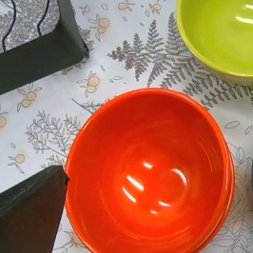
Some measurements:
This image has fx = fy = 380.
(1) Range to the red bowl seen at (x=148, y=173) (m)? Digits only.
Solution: 0.273
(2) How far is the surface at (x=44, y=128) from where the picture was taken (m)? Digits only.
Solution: 0.340
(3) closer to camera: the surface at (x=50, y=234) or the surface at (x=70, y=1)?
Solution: surface at (x=50, y=234)
